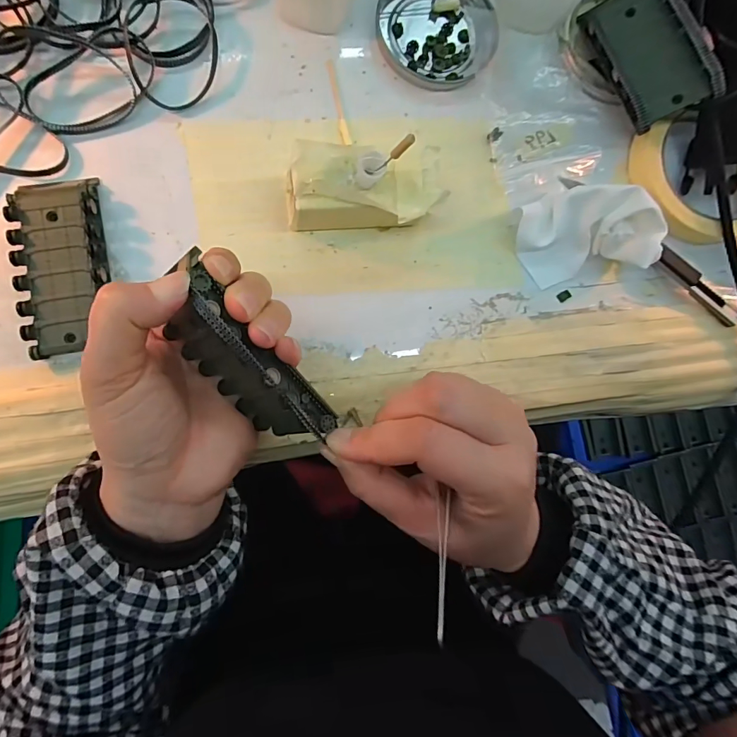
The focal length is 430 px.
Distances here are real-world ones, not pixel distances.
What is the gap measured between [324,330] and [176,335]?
3.44 inches

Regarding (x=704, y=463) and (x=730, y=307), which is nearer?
(x=730, y=307)

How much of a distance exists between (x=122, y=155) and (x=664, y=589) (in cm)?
39.4

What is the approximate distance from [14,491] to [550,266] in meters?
0.330

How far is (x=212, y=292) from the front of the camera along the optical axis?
167 mm

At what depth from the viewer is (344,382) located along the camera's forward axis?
0.251m

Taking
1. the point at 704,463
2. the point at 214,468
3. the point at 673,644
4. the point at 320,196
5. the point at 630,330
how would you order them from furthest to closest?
1. the point at 704,463
2. the point at 630,330
3. the point at 673,644
4. the point at 320,196
5. the point at 214,468

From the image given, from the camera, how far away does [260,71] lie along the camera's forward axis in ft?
0.806

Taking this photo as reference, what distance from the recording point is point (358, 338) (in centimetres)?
25.3

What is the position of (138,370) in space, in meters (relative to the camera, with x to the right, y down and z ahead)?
(-0.089, 0.000, 0.156)

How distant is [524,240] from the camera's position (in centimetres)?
27.1

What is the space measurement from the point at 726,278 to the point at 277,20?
1.108ft

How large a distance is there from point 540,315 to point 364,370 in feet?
0.391

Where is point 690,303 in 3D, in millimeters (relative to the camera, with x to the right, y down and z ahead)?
(204, -44, 296)

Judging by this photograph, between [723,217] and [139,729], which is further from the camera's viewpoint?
[723,217]

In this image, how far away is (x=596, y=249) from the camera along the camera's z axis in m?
0.278

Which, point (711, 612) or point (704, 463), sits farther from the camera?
point (704, 463)

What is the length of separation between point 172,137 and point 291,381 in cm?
17.0

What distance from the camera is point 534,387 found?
277 mm

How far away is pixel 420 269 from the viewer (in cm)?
26.5

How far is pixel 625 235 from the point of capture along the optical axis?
264mm

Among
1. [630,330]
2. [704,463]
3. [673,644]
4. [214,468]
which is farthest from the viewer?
[704,463]

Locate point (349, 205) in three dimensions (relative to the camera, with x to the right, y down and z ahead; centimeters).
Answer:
(-1.1, -8.8, 22.3)
